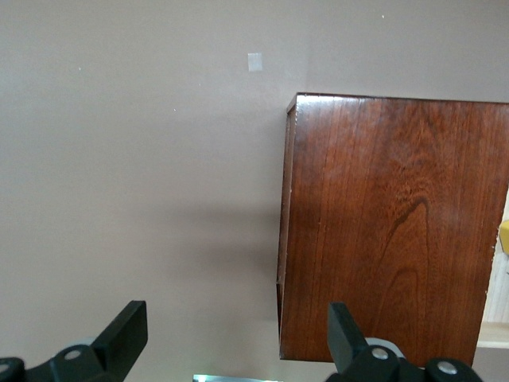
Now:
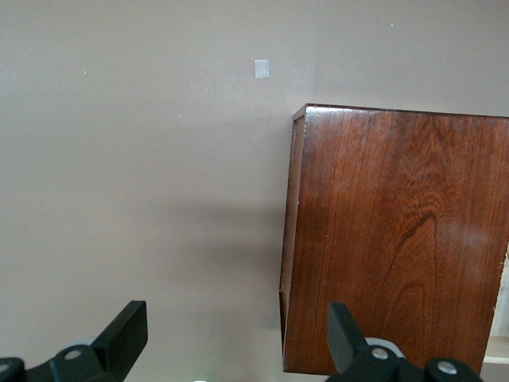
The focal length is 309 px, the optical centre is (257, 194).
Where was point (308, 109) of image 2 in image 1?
[298, 98]
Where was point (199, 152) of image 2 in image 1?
[194, 146]
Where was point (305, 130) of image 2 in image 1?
[296, 118]
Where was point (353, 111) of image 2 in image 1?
[343, 99]
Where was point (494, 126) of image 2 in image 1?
[482, 112]
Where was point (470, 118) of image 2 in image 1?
[458, 104]
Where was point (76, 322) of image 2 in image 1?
[76, 318]
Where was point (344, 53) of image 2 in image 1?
[336, 45]
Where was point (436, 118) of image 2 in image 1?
[425, 104]
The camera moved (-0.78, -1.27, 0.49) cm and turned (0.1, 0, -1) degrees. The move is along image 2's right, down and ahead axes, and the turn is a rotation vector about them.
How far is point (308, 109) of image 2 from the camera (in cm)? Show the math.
Match in image 1: (298, 98)
Lens distortion: small
With the camera's turn undone = (298, 98) rotated by (-0.1, 0, 1) degrees = (300, 99)
Disparity in y = 99 − 109 = -10 px
Pixels from centre = 99 − 194 = -95 px
Depth = (focal length × move down − pixels from centre × move ahead) / disparity = (309 × (-1.27) − (-95) × 0.49) / (-10) = (-392.43 − (-46.55)) / (-10) = -345.88 / (-10) = 34.6 cm
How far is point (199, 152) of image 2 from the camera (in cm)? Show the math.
Match in image 1: (194, 146)
Lens distortion: small
With the camera's turn undone = (194, 146) rotated by (-0.1, 0, 1) degrees = (195, 145)
Disparity in y = 145 − 152 = -7 px, too small to triangulate
Estimated depth ≈ 56.3 cm
